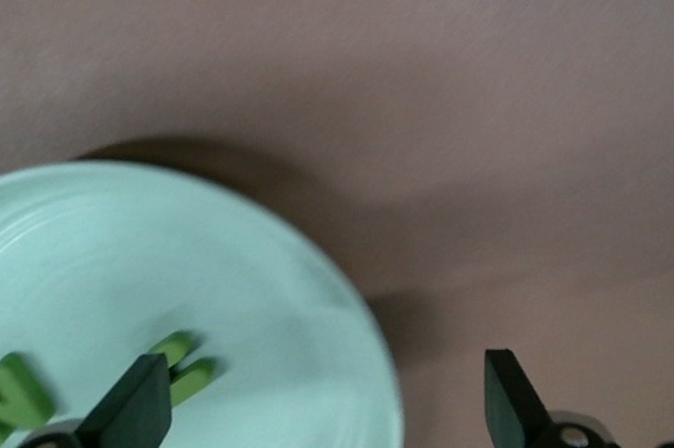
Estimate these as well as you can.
How far must the end effector travel sideways and vertically to aim directly at the green plate located at column 74, row 264?

Left 9.7 centimeters, up 1.8 centimeters

What's the forward offset of the green plate located at column 74, row 264 from the fingertips along the tool axis?

3.8 centimeters

